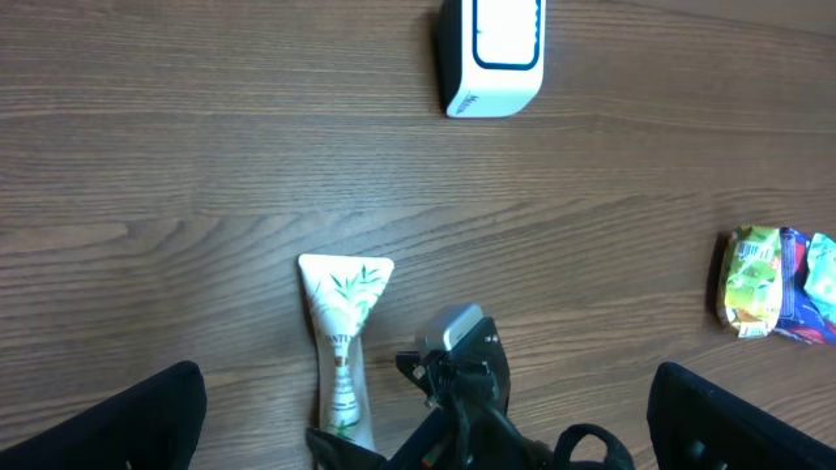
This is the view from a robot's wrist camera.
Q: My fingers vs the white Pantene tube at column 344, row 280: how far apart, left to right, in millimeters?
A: I'd say 66 millimeters left.
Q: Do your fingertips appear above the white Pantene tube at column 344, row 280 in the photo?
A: No.
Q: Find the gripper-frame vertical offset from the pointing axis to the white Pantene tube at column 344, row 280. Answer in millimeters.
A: You'd move 123 millimeters down.
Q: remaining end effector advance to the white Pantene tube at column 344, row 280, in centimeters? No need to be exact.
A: It's 24 centimeters.
